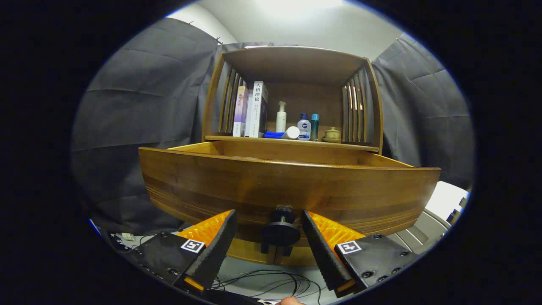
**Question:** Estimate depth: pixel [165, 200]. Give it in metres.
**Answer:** approx. 0.170m

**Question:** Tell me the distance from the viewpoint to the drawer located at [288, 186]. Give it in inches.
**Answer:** approx. 5.3in

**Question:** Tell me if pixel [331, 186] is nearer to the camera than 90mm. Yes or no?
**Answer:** no

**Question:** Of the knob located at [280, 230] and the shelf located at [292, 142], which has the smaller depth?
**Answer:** the knob

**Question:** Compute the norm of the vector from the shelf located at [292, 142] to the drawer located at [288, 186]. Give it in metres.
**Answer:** approx. 0.248m

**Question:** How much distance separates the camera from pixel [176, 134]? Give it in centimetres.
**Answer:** approx. 76.6cm

